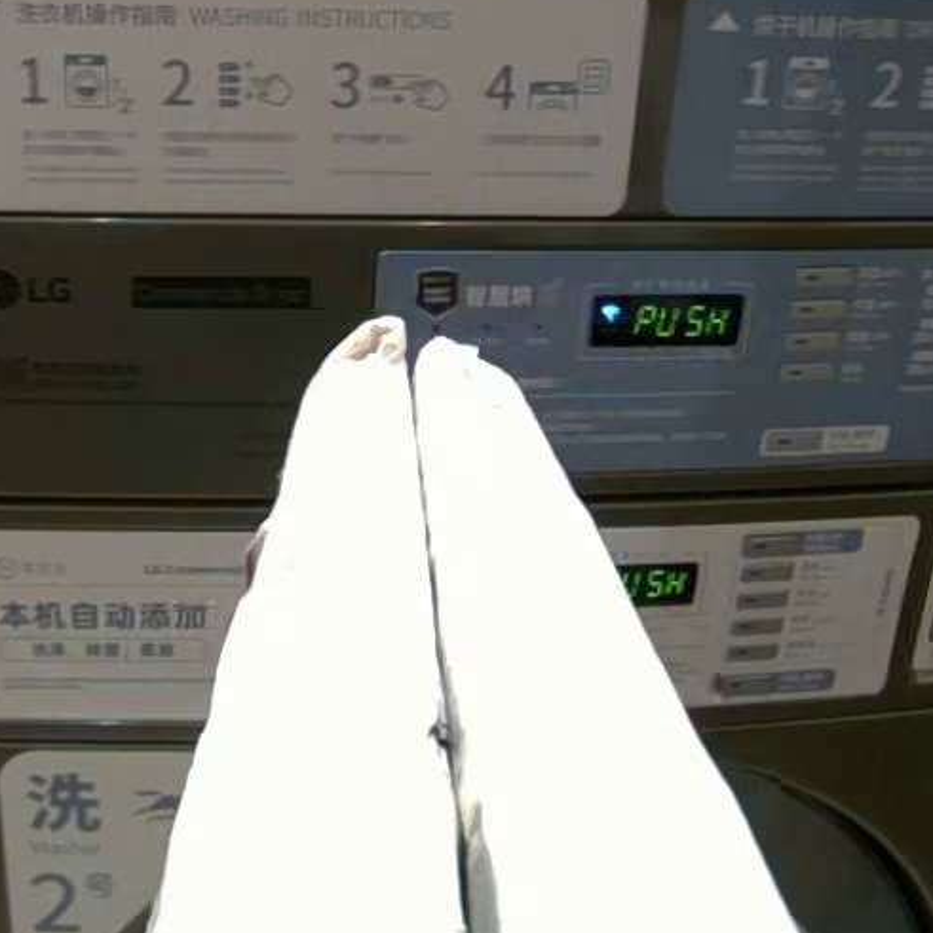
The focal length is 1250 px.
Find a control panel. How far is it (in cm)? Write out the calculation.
Position in the image: (677, 360)
Edge pixels: (680, 251), (680, 474)
Size in the image = 474 − 251 = 223 px
Physical size ≈ 10.4 cm
Depth = focal length × physical size ÷ size in the image = 1250 × 10.4 ÷ 223 = 58.3 cm
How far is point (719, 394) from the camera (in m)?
0.56
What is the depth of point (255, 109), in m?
0.50
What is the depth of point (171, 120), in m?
0.50
